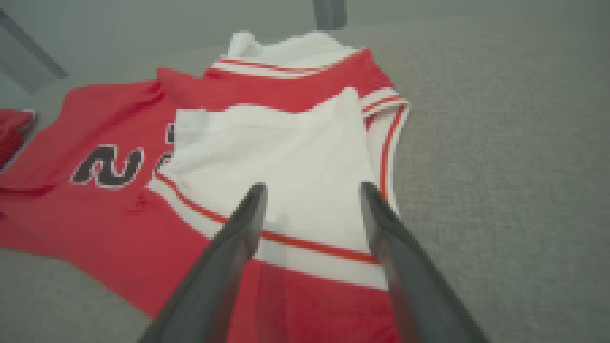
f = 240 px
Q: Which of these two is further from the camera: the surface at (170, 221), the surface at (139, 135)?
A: My answer is the surface at (139, 135).
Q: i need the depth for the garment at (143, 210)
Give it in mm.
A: Approximately 168 mm.
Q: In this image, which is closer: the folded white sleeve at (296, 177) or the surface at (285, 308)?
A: The surface at (285, 308) is nearer the lens.
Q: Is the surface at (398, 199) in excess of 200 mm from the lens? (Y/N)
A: N.
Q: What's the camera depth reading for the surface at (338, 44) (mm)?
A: 246 mm.
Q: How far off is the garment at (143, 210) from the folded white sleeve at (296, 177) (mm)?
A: The distance is about 114 mm.
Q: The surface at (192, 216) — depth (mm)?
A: Looks like 151 mm.
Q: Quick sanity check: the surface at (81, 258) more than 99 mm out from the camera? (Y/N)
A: Y.
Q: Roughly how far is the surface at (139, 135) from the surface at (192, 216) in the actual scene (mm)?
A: Roughly 122 mm in a straight line.
